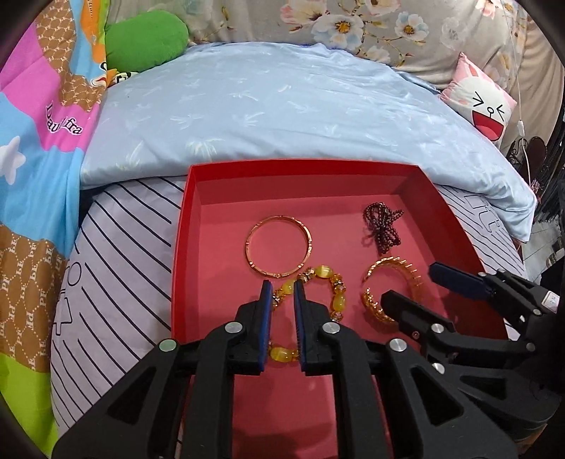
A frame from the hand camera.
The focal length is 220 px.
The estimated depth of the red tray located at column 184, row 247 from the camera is 0.133 m.
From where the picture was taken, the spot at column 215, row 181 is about 0.181 m away.
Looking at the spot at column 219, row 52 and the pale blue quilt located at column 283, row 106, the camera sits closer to the pale blue quilt located at column 283, row 106.
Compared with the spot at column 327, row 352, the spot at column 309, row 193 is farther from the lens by 0.146 m.
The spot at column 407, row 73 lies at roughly 0.697 m from the camera.
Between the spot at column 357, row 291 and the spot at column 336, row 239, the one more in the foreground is the spot at column 357, row 291.
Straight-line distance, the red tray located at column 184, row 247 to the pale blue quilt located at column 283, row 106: 0.244 m.
